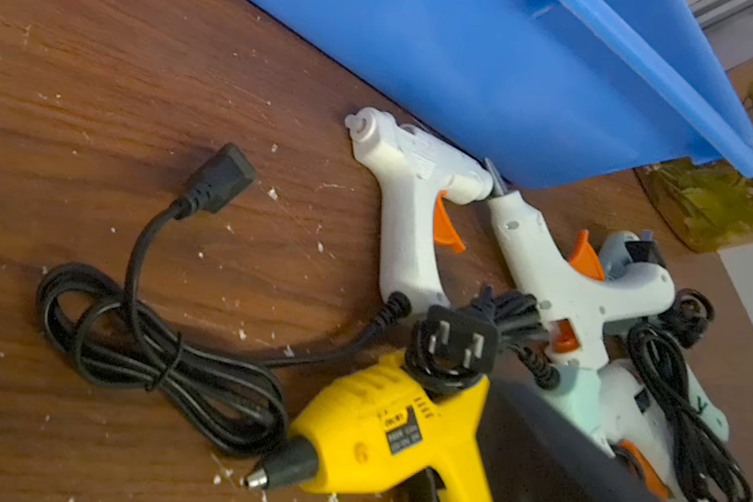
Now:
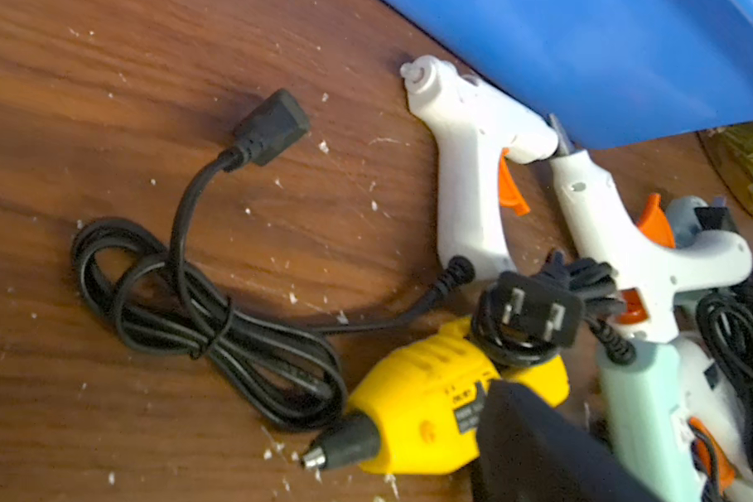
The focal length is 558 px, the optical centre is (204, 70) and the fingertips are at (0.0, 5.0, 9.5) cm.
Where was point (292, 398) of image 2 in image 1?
[239, 425]
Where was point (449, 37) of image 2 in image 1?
[392, 89]
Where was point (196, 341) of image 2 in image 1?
[150, 375]
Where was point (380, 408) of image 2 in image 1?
[319, 432]
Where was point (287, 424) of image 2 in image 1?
[234, 450]
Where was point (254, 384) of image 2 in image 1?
[204, 414]
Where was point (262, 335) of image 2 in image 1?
[210, 368]
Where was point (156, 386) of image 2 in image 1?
[114, 417]
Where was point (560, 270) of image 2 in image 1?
[487, 303]
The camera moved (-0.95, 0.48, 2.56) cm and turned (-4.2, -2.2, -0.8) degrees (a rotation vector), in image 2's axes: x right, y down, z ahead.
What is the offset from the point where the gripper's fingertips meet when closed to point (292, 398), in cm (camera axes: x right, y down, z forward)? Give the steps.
Match in image 1: (239, 425)
Lens distortion: small
Without the rotation = (239, 425) rotated by (4.2, 2.2, 0.8) degrees = (254, 371)
Disparity in x = 254 - 292 = -38 px
Pixels from centre = 254 - 204 = 50 px
Depth = (focal length · move right - pixels from centre · move ahead) / disparity = (558 · (-0.95) - 50 · 2.56) / (-38) = (-530.1 - 128) / (-38) = -658.1 / (-38) = 17.3 cm
Right of the camera ≈ 2.7 cm
Down from the camera ≈ 9.4 cm
From the fingertips = (right, down, depth) - fingertips = (2.7, 9.4, 17.3) - (0.0, 5.0, 9.5) = (2.7, 4.4, 7.8) cm
If I closed now, would that point be between the fingertips? no
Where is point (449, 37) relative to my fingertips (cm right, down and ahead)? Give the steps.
Match in image 1: (392, 89)
Lens distortion: small
Without the rotation = (392, 89) rotated by (4.2, 2.2, 0.8) degrees = (416, 51)
Disparity in x = 416 - 449 = -33 px
Pixels from centre = 416 - 204 = 212 px
Depth = (focal length · move right - pixels from centre · move ahead) / disparity = (558 · (-0.95) - 212 · 2.56) / (-33) = (-530.1 - 542.72) / (-33) = -1072.82 / (-33) = 32.5 cm
Right of the camera = (x - centre x) · depth / focal length = (449 - 204) · 32.5 / 558 = 14.3 cm
Down from the camera = (y - centre y) · depth / focal length = (37 - 70) · 32.5 / 558 = -1.9 cm
From the fingertips = (right, down, depth) - fingertips = (14.3, -1.9, 32.5) - (0.0, 5.0, 9.5) = (14.3, -6.9, 23.0) cm
If I closed now, would that point be between the fingertips? no
